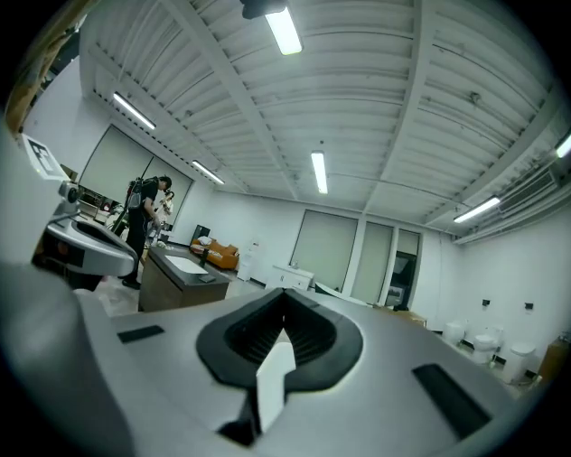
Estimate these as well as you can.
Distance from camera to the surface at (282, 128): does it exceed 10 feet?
no
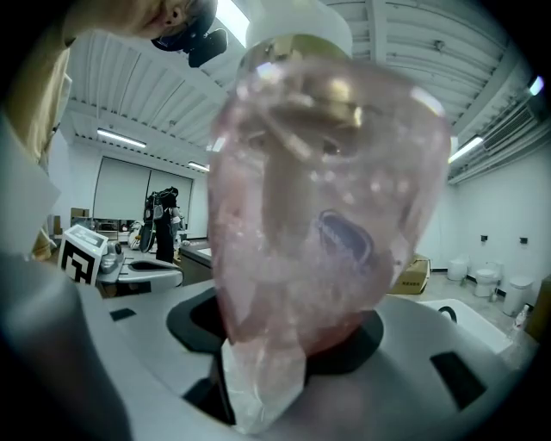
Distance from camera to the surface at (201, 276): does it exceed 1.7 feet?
yes
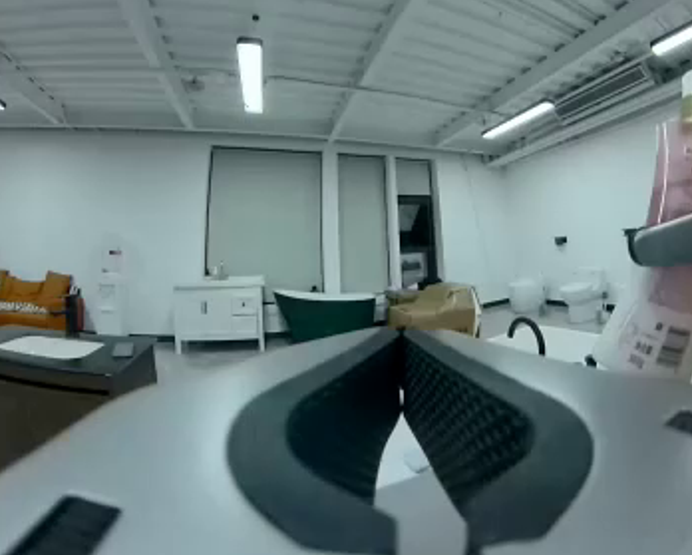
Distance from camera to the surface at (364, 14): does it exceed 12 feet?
no
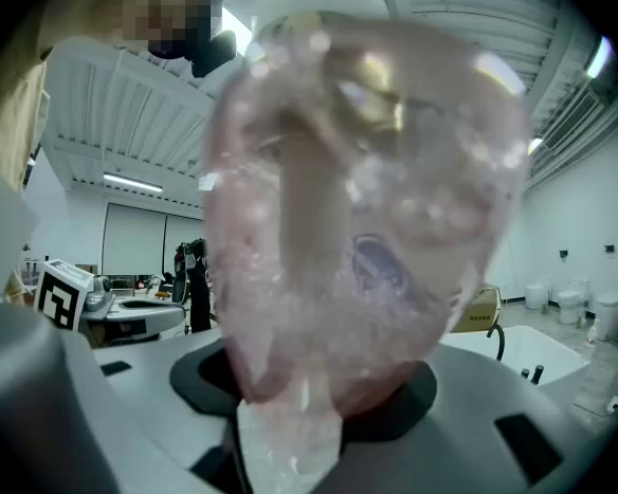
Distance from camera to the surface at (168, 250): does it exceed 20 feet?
no
